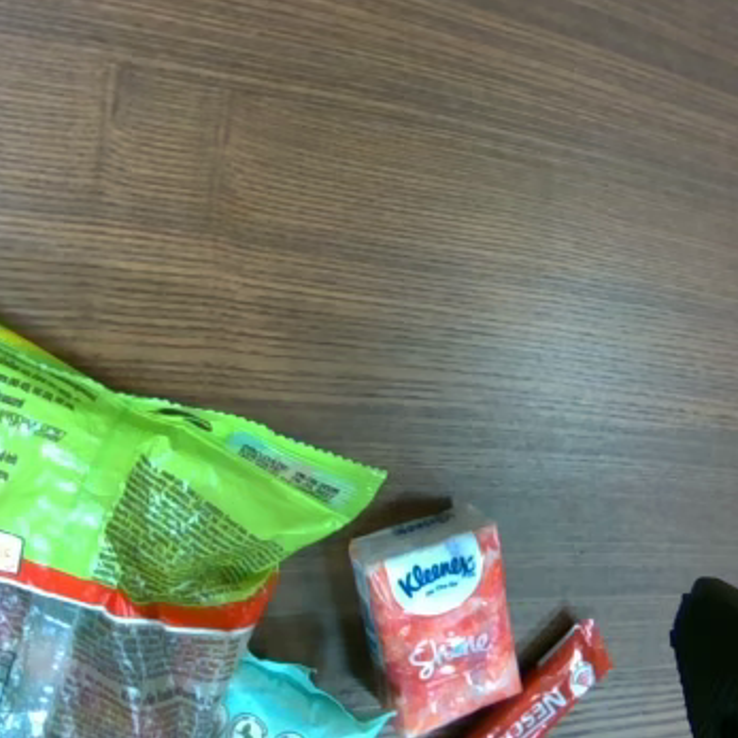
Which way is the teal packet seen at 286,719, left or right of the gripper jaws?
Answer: left
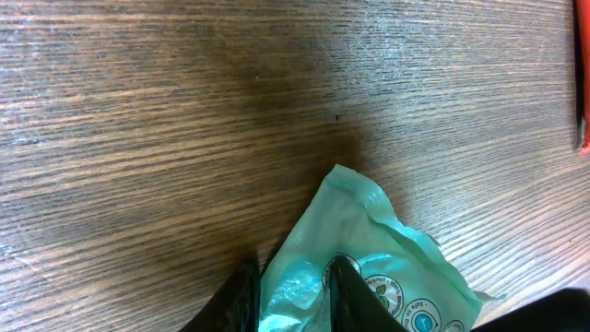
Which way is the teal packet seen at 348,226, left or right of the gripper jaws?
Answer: right
